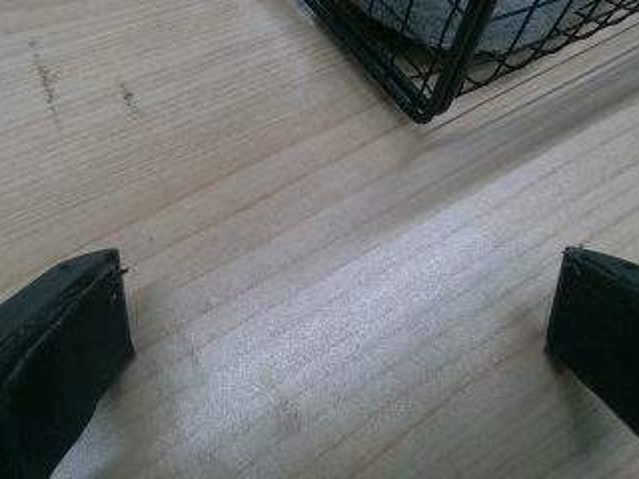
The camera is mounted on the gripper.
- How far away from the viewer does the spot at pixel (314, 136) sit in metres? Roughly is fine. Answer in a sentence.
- Relative to the camera, the spot at pixel (314, 136) sits at a depth of 0.13 metres.
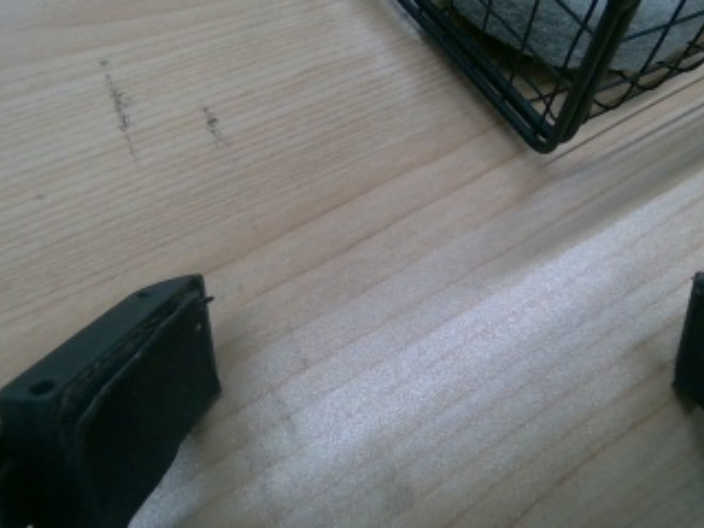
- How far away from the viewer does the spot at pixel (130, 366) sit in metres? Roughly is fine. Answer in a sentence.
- Relative to the camera, the spot at pixel (130, 366) sits at a depth of 0.07 metres.
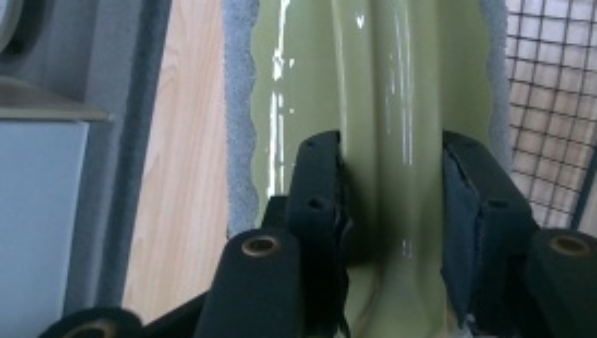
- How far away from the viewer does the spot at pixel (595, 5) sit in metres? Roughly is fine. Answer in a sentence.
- Relative to the camera, the spot at pixel (595, 5) sits at a depth of 0.24 metres.
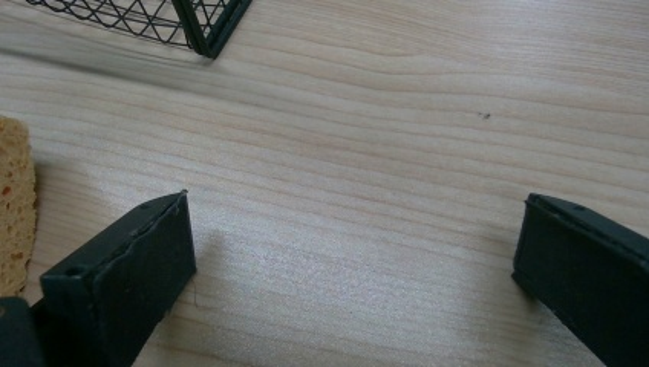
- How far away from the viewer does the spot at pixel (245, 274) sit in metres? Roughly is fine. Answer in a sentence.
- Relative to the camera, the spot at pixel (245, 274) sits at a depth of 0.10 metres.
